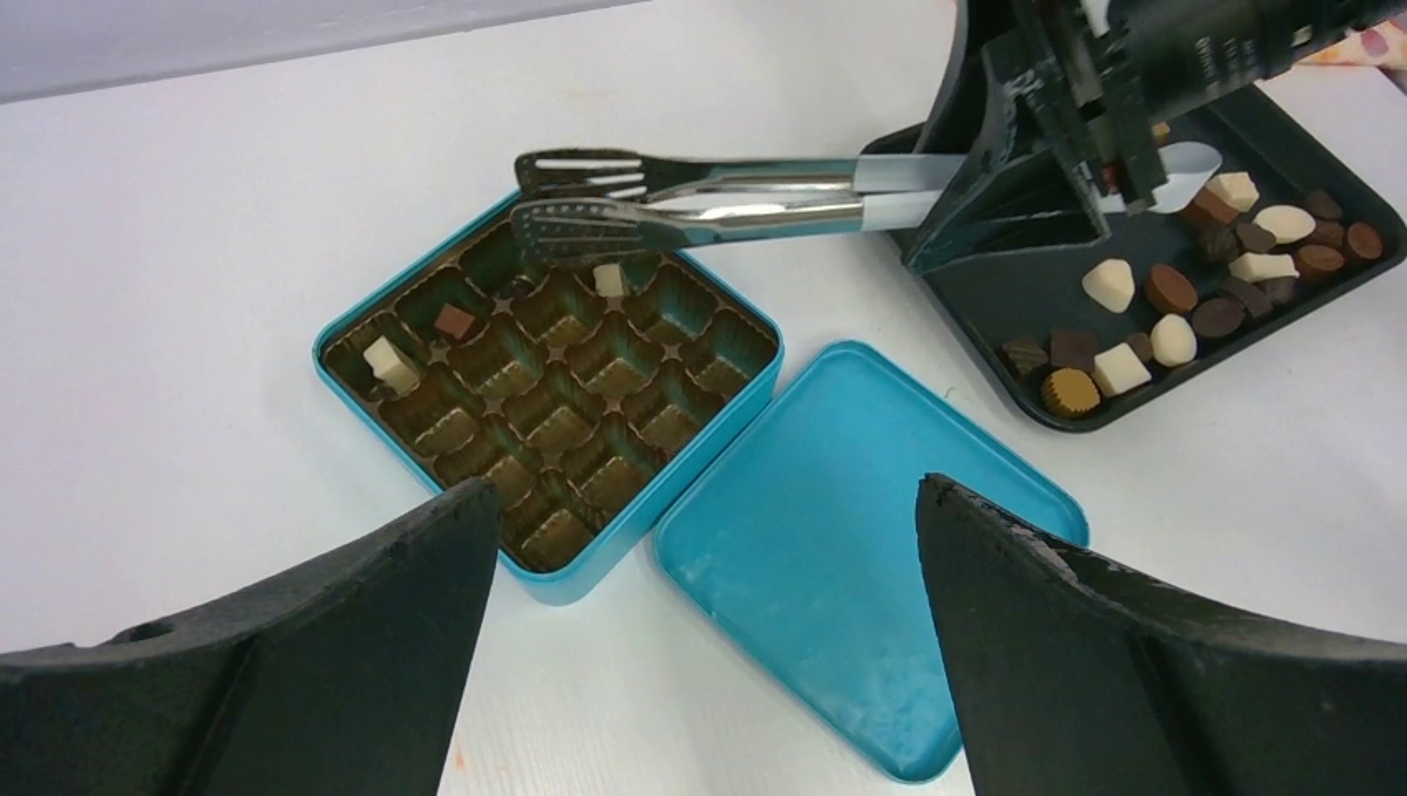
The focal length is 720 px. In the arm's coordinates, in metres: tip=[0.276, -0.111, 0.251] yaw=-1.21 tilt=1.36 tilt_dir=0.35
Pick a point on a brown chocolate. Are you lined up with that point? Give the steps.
Brown chocolate: at (1170, 291)
Spot straight below the gripper: (687, 656)
Offset right in the picture ≈ 0.310 m
Offset up in the picture ≈ 0.224 m
Picture right, in the arm's axes = (cos(yaw), sin(yaw)) = (cos(-1.21), sin(-1.21)) = (0.353, -0.936)
Picture up, in the arm's axes = (-sin(yaw), cos(yaw)) = (0.936, 0.353)
Move = offset right * picture right + offset up * picture up = 0.310 * (0.353, -0.936) + 0.224 * (0.936, 0.353) = (0.319, -0.211) m
Goal = tip + move = (0.276, -0.111) + (0.319, -0.211) = (0.595, -0.322) m
Distance to move = sqrt(0.319^2 + (-0.211)^2) = 0.382 m
Lined up (within 0.02 m)? 0.382 >= 0.02, so no
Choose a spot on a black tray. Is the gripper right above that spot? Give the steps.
Black tray: at (1009, 294)
Spot straight below the gripper: (687, 656)
Offset right in the picture ≈ 0.209 m
Offset up in the picture ≈ 0.227 m
Picture right, in the arm's axes = (cos(yaw), sin(yaw)) = (cos(-1.21), sin(-1.21)) = (0.353, -0.936)
Picture up, in the arm's axes = (-sin(yaw), cos(yaw)) = (0.936, 0.353)
Move = offset right * picture right + offset up * picture up = 0.209 * (0.353, -0.936) + 0.227 * (0.936, 0.353) = (0.286, -0.115) m
Goal = tip + move = (0.276, -0.111) + (0.286, -0.115) = (0.562, -0.226) m
Distance to move = sqrt(0.286^2 + (-0.115)^2) = 0.308 m
Lined up (within 0.02 m)? 0.308 >= 0.02, so no
